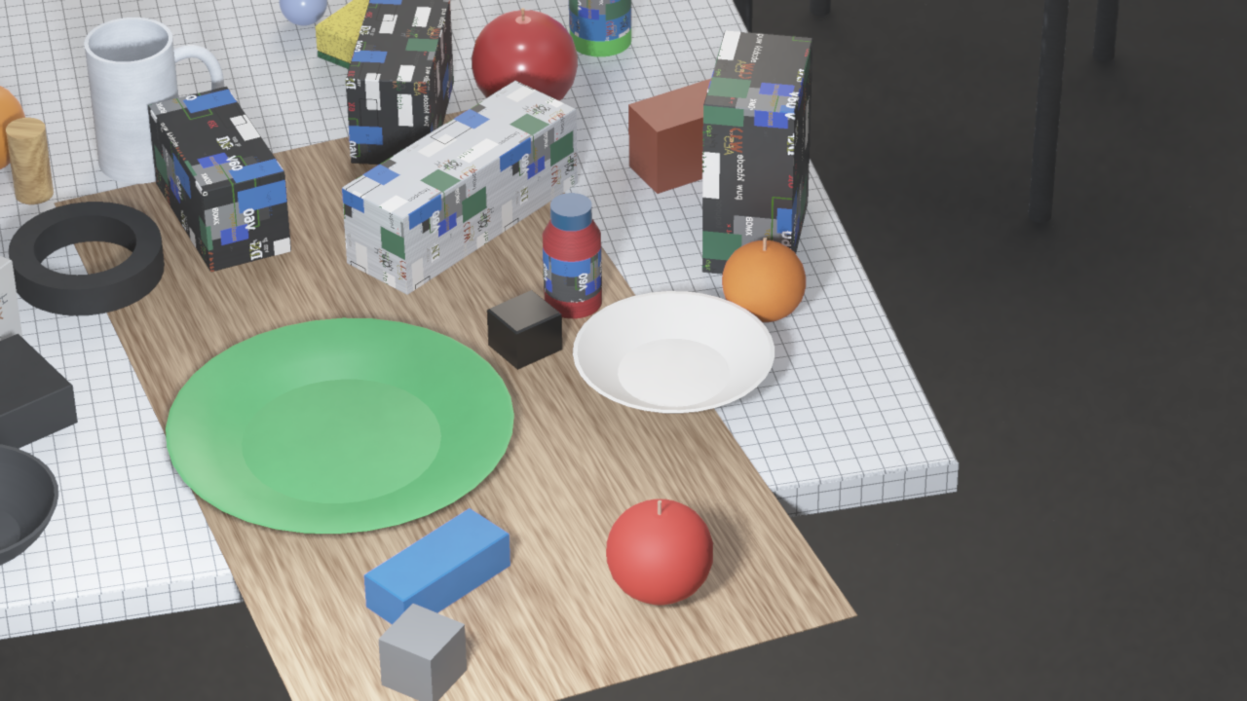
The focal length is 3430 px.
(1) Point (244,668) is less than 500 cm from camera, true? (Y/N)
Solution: Y
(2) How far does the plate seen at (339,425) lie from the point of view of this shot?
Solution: 240 cm
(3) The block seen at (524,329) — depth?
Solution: 244 cm
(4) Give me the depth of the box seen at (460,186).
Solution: 253 cm
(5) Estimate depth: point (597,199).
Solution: 263 cm
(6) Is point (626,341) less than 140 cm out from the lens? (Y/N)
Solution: N
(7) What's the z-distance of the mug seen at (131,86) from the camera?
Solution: 259 cm
